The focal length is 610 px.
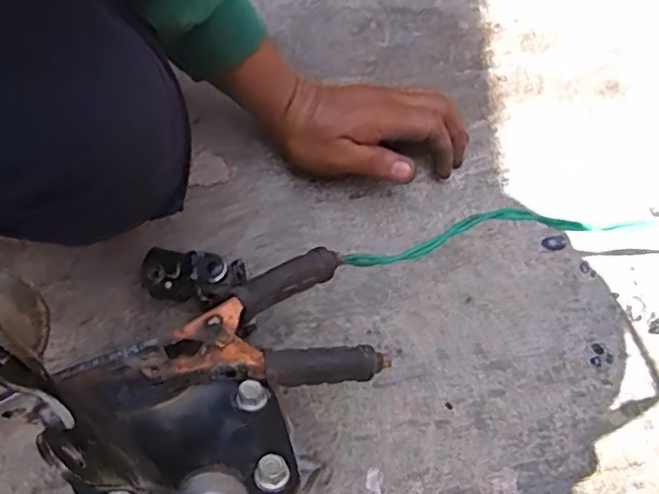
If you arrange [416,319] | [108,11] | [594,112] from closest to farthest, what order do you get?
[108,11] → [416,319] → [594,112]

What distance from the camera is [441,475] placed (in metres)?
0.414

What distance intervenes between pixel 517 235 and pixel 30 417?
0.383 metres

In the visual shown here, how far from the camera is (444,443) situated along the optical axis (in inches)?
16.70

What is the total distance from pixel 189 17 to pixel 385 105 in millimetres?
154

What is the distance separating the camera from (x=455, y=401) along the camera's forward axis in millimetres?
440

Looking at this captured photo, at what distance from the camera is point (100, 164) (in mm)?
350

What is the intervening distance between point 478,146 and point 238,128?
210mm

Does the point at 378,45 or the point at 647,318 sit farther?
the point at 378,45

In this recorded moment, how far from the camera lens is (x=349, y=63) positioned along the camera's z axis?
23.71 inches

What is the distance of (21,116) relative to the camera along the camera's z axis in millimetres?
338

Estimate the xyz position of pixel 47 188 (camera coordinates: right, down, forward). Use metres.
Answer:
(-0.152, -0.029, 0.342)

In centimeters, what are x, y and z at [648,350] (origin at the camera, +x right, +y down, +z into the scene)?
(24.8, 8.2, 46.9)

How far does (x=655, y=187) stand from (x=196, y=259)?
394mm

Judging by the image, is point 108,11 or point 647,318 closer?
point 108,11

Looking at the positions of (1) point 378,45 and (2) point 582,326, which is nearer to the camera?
(2) point 582,326

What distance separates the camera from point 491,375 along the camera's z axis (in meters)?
0.452

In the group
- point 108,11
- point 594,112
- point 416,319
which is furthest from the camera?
point 594,112

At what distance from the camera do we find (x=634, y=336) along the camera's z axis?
474 millimetres

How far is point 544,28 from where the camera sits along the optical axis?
62.7cm

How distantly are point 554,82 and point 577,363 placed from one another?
274mm

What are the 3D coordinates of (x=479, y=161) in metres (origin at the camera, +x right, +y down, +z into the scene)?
(0.130, -0.070, 0.550)

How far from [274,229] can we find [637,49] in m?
0.390
